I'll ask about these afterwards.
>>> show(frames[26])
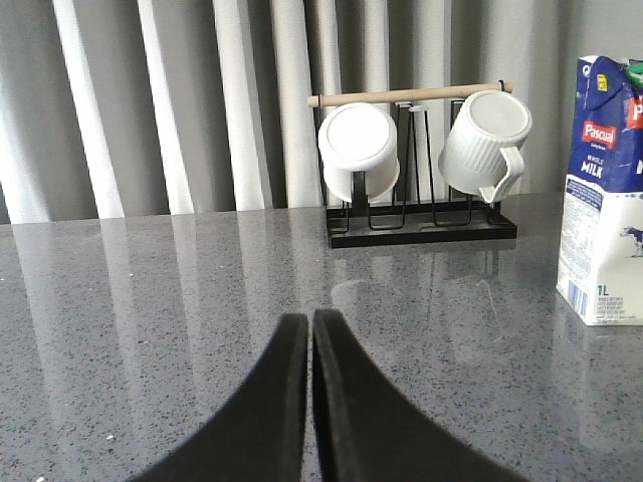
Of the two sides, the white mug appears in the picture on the right.
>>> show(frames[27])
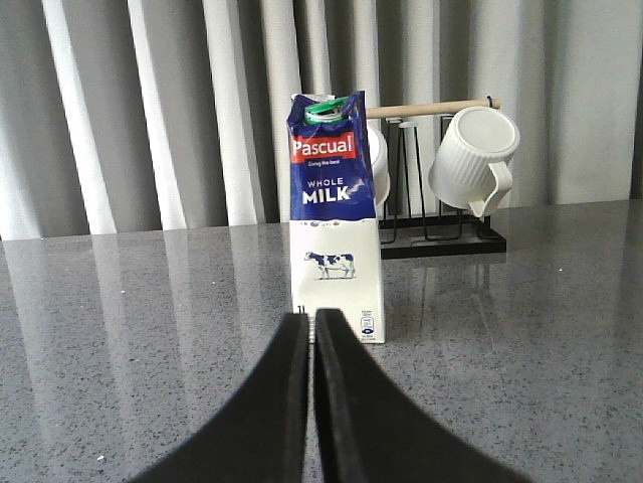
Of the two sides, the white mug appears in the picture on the right.
